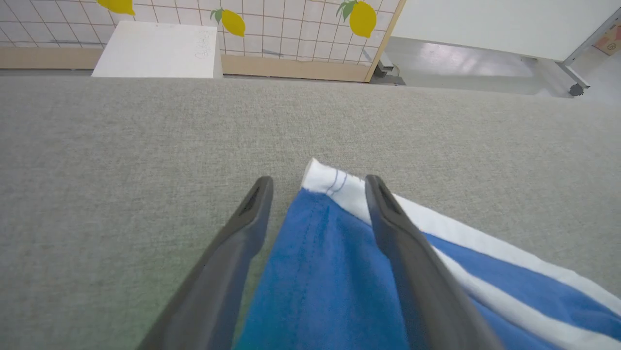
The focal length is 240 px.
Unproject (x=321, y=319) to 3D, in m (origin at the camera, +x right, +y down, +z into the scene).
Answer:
(0.005, 0.058, 0.088)

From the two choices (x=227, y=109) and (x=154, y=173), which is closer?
(x=154, y=173)

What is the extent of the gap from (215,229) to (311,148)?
0.072 m

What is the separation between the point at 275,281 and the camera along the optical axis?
0.093 meters

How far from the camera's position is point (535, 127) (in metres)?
0.221

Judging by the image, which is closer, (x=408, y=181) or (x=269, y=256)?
(x=269, y=256)

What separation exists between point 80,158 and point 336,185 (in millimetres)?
133

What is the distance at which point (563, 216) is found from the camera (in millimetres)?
157

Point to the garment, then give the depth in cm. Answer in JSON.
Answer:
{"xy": [319, 272], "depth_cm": 9.7}

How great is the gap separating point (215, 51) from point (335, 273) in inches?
22.04

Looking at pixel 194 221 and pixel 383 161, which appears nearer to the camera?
pixel 194 221

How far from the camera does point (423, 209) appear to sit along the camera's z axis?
13.1 cm

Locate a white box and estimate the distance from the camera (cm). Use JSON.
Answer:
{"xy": [155, 48], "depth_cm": 49.1}

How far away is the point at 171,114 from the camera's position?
0.145 m

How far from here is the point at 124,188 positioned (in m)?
0.112

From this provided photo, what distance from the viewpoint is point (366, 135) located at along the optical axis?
16.5 cm

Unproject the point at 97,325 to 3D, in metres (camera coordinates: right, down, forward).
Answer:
(-0.077, 0.058, 0.081)

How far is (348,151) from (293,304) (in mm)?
94

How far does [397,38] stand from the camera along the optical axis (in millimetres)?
976
